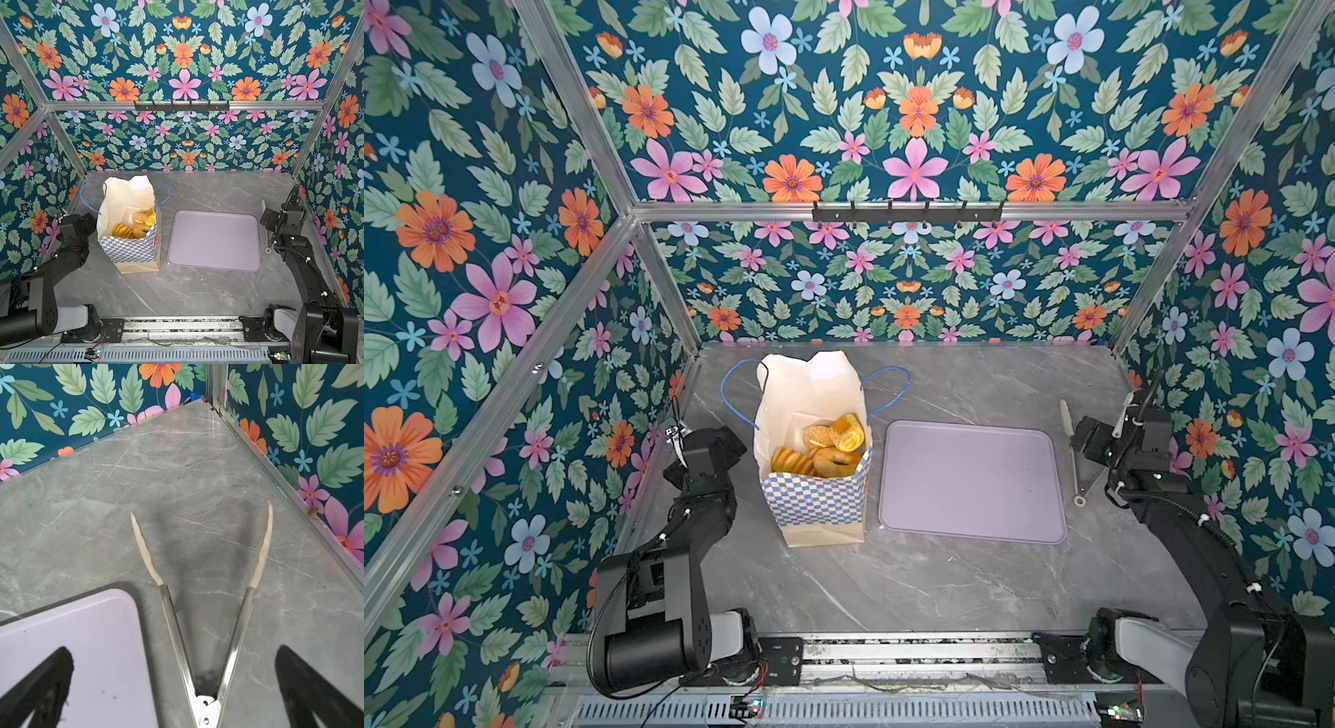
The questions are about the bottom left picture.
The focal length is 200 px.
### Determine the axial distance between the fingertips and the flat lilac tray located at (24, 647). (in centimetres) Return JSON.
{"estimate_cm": 11.1}

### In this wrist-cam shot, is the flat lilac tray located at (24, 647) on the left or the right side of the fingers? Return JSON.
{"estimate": "left"}

